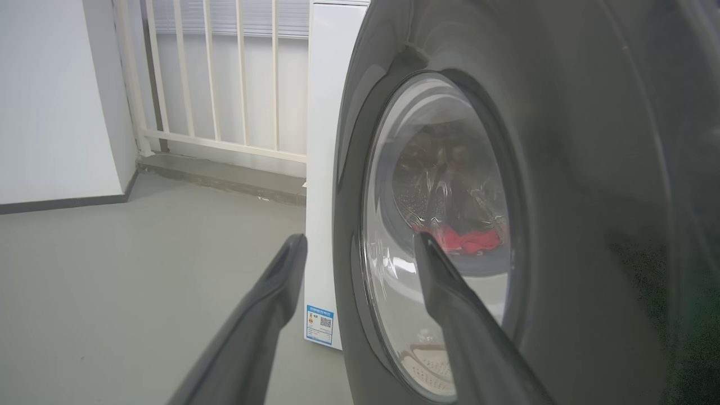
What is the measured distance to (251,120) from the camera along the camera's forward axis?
126.9 centimetres

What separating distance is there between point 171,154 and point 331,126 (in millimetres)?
1352

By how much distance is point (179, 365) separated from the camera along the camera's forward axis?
607 millimetres

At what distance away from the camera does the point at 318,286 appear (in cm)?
60.9

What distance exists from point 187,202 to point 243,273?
23.75 inches

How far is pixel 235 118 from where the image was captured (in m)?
1.273

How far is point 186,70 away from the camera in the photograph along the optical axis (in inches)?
48.17

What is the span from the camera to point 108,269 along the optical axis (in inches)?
33.15

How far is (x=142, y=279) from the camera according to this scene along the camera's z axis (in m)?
0.821

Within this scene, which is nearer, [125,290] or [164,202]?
[125,290]

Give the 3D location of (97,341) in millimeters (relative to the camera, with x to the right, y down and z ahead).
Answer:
(-634, 297, 623)

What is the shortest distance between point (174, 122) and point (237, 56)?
47.7cm

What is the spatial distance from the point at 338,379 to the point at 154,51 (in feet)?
5.138

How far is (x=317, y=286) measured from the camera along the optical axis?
0.610 m

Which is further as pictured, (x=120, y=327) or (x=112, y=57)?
(x=112, y=57)

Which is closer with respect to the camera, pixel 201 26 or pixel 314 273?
pixel 314 273

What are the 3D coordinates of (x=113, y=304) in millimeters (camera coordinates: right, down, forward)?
(-682, 239, 726)
